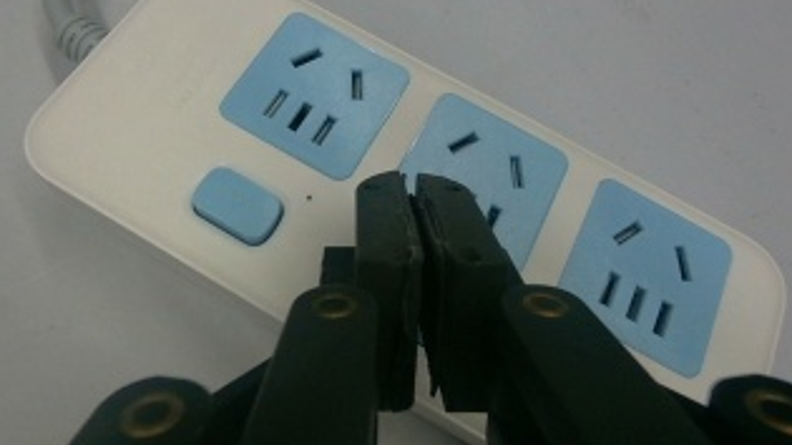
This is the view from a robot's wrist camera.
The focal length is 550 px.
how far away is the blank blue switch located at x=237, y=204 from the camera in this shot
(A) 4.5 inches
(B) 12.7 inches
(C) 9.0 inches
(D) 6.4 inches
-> (A) 4.5 inches
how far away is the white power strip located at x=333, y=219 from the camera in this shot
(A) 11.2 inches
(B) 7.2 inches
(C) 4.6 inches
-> (C) 4.6 inches
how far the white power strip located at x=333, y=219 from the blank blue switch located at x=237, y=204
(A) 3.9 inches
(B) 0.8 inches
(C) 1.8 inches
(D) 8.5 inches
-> (B) 0.8 inches
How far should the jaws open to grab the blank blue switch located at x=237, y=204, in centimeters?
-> 1.2 centimeters.
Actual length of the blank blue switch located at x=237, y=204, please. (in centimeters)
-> 1.8 centimeters.
